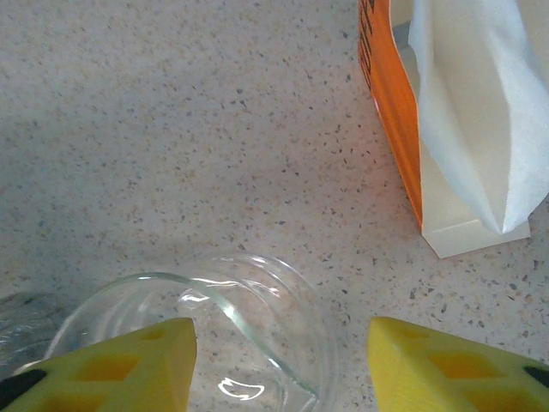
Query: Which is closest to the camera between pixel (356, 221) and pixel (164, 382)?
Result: Pixel (164, 382).
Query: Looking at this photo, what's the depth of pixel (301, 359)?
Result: Around 18.0 centimetres.
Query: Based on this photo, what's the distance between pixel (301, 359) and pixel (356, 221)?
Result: Around 8.1 centimetres.
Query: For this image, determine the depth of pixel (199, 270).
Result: Around 20.4 centimetres.
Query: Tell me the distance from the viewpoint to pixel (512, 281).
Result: Around 16.6 centimetres.
